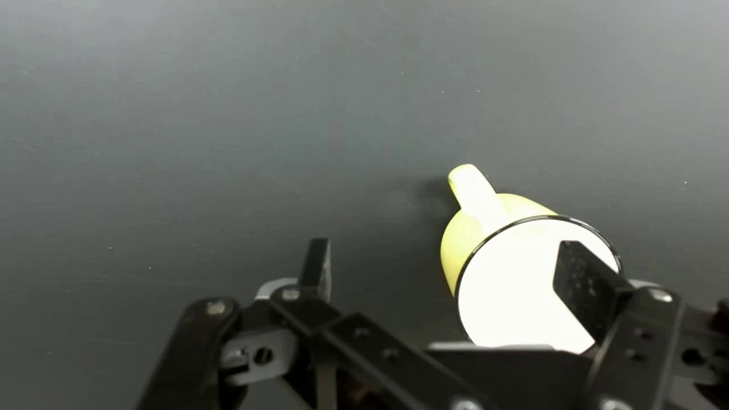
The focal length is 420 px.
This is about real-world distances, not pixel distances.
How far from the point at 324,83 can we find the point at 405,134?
67 millimetres

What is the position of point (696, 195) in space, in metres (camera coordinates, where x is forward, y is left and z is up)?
(0.310, -0.246, 0.007)

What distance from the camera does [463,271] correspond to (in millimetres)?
237

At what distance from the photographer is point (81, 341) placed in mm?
346

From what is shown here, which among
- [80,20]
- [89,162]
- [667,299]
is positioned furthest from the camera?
[89,162]

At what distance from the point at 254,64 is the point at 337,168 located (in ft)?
0.299

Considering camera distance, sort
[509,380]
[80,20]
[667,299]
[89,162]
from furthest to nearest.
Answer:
1. [89,162]
2. [80,20]
3. [667,299]
4. [509,380]

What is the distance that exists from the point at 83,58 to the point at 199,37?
82mm

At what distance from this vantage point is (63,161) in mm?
308

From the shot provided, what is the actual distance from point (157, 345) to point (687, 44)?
0.453 metres

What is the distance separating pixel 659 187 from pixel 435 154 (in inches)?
6.59

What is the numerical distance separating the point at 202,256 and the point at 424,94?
20.7 cm

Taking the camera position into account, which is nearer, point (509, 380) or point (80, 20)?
point (509, 380)

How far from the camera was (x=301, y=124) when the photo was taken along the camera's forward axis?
300mm

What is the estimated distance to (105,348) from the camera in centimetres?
34.7

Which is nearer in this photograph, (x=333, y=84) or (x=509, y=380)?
(x=509, y=380)

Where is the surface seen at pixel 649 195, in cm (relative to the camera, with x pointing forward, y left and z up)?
(31.1, -21.2, 0.7)

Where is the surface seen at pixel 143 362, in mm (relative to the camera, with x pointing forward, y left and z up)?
(350, 184, -132)

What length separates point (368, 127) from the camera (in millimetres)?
300

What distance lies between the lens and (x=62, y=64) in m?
0.291

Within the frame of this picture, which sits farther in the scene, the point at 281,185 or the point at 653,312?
the point at 281,185

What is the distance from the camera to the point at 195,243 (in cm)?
32.3

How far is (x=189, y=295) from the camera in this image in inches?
13.16
